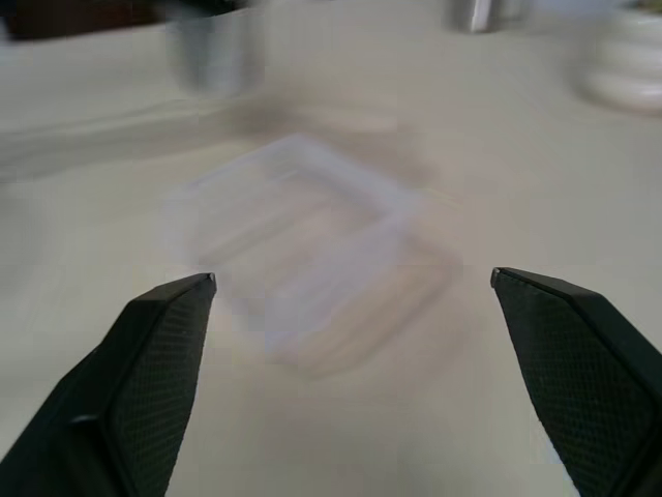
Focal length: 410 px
<question>What distance is the point at (146,448) from the camera at? [metres]</question>
<answer>Roughly 0.063 meters.</answer>
<question>What distance is the box located at (300,249) from the camera at? [metres]</question>
<answer>Roughly 0.257 meters.</answer>
<question>What distance is the point at (270,264) from the camera at? [metres]</question>
<answer>Roughly 0.248 meters.</answer>
<question>What distance is the point at (369,281) from the camera at? [metres]</question>
<answer>Roughly 0.235 meters.</answer>
<question>What distance is the point at (243,269) from the camera at? [metres]</question>
<answer>Roughly 0.244 meters.</answer>
<question>What distance is the point at (529,279) from the camera at? [metres]</question>
<answer>Roughly 0.089 meters.</answer>
<question>Find the depth of the point at (364,321). [metres]</question>
<answer>Roughly 0.215 meters.</answer>
<question>Compute the depth of the point at (282,369) in camera coordinates. [metres]</question>
<answer>Roughly 0.187 meters.</answer>
